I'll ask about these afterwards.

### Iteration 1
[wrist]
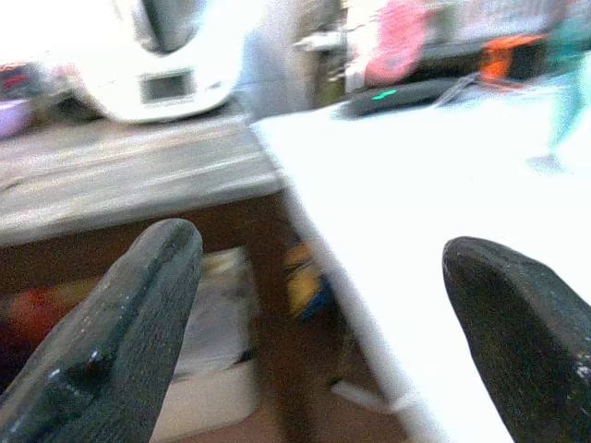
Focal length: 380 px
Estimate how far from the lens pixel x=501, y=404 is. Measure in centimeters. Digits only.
7.6
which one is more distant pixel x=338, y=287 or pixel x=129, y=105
pixel x=129, y=105
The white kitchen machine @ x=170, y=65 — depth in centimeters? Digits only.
72.7

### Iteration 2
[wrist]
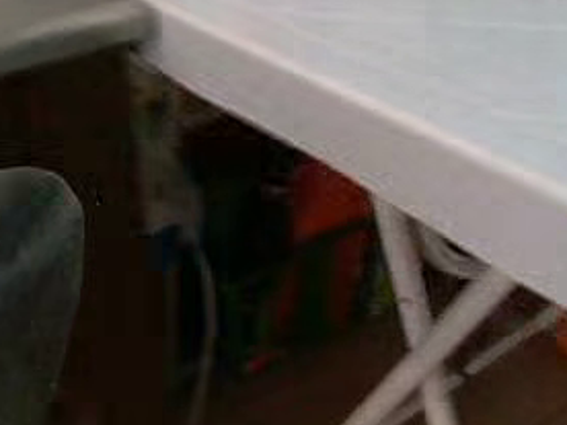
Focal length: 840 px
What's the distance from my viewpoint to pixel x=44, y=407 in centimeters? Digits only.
9.1

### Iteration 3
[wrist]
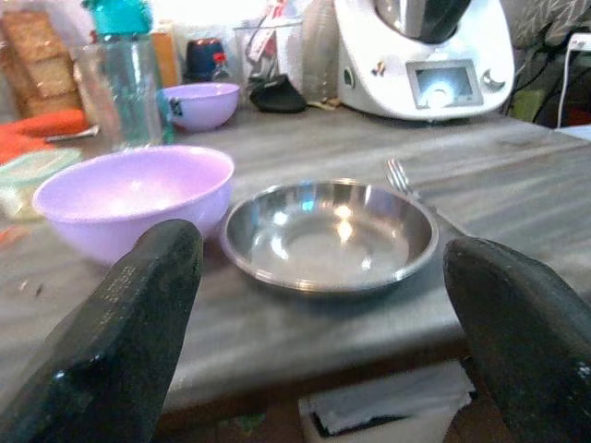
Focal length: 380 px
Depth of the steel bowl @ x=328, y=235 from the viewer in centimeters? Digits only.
30.7
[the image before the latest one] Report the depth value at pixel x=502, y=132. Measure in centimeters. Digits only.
32.6
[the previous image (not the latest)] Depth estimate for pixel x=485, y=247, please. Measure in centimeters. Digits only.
31.8
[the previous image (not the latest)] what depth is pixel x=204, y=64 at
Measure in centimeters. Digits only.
44.9
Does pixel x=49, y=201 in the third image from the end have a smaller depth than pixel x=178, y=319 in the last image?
no
